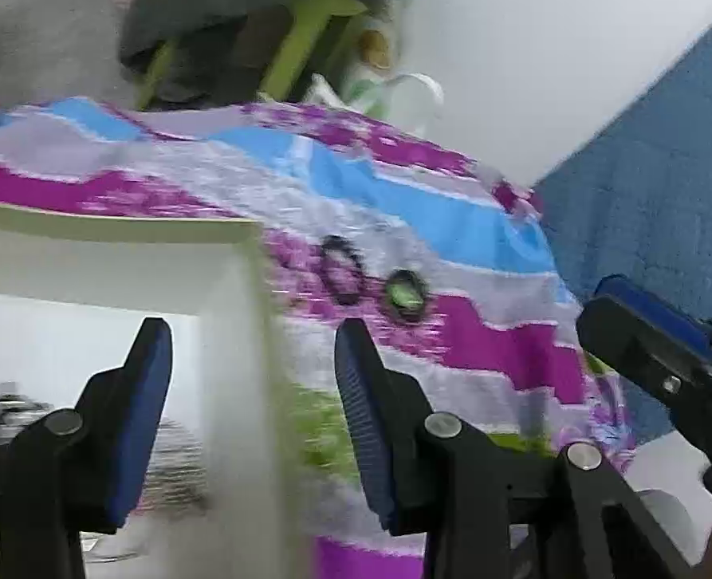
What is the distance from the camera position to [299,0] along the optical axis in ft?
1.973

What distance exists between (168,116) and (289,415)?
39.0 cm

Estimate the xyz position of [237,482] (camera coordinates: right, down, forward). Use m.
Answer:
(-0.051, 0.093, 0.215)

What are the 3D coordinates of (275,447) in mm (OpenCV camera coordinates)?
(-30, 64, 188)

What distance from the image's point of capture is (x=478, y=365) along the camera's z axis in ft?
1.327

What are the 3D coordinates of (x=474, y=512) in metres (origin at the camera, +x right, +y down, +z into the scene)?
(0.019, 0.034, 0.067)

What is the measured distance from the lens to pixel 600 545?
0.060 m

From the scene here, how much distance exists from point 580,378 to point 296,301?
1.090 ft

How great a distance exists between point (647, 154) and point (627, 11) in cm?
20.4

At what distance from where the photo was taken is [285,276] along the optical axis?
33.7 centimetres

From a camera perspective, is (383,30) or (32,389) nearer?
(32,389)

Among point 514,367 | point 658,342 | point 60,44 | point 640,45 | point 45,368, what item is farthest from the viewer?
point 60,44

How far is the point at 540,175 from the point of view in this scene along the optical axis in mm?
657

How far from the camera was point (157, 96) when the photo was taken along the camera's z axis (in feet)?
2.700

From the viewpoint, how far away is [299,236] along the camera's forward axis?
1.160ft

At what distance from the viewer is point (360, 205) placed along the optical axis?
1.329ft

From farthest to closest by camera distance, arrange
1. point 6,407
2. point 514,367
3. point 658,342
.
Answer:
1. point 514,367
2. point 6,407
3. point 658,342

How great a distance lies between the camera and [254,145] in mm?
371

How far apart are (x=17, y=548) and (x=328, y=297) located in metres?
0.306

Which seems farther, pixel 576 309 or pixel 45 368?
pixel 576 309

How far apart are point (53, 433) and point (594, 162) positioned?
58.5 centimetres

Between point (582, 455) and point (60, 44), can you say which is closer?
point (582, 455)

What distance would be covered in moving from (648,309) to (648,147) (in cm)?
40.9
